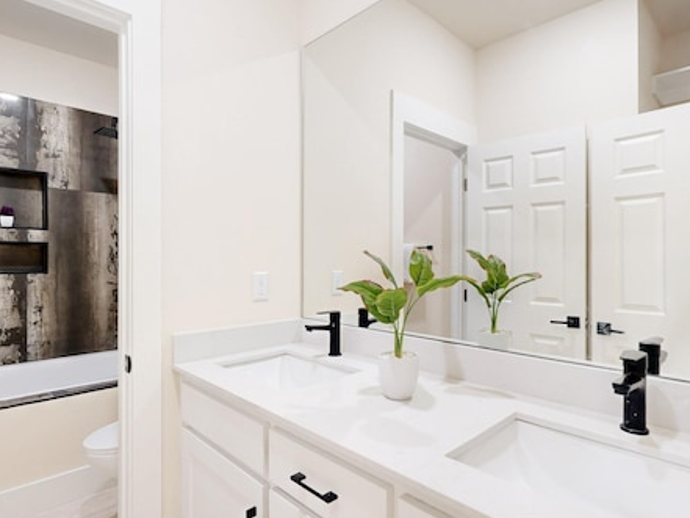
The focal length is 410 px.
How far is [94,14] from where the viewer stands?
1193 mm

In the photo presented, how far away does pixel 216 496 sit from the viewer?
116cm

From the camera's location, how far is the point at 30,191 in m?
2.53

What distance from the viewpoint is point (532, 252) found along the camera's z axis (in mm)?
1232

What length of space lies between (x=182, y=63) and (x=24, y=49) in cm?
202

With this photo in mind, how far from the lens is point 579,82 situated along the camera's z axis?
1.15m

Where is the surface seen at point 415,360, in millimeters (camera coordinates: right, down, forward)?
(176, 268, 1102)

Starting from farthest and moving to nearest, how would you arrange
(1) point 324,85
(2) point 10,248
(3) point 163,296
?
(2) point 10,248 → (1) point 324,85 → (3) point 163,296

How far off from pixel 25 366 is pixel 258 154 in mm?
2239

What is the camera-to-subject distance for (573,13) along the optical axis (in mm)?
1180

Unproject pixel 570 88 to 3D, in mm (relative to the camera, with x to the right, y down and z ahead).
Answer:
(578, -448, 1155)

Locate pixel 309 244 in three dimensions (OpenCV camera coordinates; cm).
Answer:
(-17, -6, 180)

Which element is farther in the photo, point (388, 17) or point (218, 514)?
point (388, 17)

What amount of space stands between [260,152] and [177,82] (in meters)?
0.41

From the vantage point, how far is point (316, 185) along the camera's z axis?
1.79 meters

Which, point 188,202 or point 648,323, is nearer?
point 648,323

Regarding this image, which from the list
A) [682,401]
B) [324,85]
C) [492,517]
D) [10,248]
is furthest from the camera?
[10,248]

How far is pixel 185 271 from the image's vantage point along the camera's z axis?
139 cm

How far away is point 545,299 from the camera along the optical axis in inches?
47.3

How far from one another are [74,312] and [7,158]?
1.11 m

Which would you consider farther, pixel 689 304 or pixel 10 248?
pixel 10 248

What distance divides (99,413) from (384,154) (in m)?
2.01

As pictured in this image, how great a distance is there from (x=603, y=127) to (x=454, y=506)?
3.15 ft
